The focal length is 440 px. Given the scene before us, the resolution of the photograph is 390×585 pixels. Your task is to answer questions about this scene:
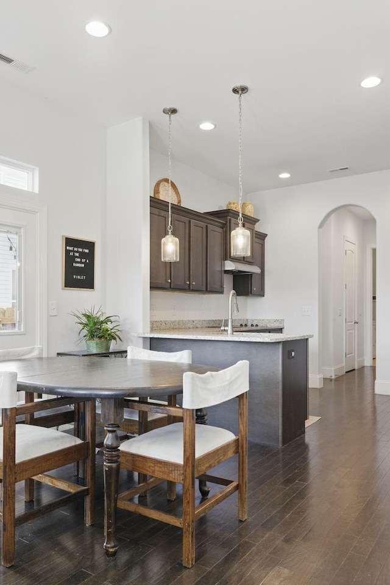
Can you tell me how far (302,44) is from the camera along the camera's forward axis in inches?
127

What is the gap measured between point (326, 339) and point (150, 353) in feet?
16.0

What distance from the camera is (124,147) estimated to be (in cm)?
465

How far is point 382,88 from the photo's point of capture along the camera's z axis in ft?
12.8

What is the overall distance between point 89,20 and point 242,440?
2851mm

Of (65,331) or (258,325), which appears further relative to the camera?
(258,325)

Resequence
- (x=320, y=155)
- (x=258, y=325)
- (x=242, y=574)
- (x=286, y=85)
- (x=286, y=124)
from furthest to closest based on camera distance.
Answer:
(x=258, y=325) > (x=320, y=155) > (x=286, y=124) > (x=286, y=85) > (x=242, y=574)

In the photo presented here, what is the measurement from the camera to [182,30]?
3074 millimetres

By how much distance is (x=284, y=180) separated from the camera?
21.7 ft

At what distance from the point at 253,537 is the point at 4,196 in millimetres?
3181

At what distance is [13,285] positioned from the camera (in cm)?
385

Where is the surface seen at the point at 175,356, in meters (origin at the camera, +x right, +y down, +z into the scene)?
(-0.14, 0.43, 3.00)

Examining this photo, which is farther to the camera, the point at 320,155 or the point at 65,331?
the point at 320,155

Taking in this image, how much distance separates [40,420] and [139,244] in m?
2.19

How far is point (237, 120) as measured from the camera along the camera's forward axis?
4.53 meters

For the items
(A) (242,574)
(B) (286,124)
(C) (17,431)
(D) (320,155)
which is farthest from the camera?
(D) (320,155)

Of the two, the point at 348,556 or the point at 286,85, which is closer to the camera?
the point at 348,556

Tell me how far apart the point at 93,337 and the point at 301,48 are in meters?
2.96

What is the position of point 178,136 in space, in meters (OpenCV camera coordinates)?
(-0.18, -1.75, 4.96)

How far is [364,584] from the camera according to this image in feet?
5.94

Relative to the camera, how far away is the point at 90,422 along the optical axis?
2369 mm

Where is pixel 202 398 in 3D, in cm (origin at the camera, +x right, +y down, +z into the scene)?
(3, 47, 197)

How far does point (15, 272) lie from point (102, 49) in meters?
1.94
